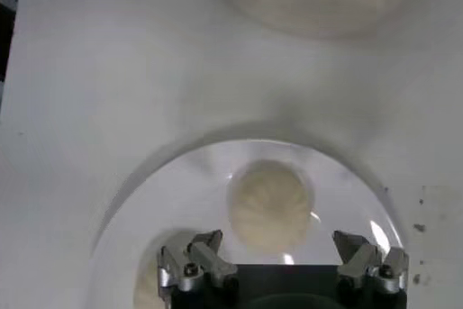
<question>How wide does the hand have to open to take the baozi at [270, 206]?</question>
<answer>Probably around 8.5 cm.</answer>
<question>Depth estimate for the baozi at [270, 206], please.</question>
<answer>I'd say 30.7 cm.</answer>
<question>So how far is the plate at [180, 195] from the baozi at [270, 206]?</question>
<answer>They're about 9.2 cm apart.</answer>
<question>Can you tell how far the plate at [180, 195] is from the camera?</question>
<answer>That's 29.1 cm.</answer>
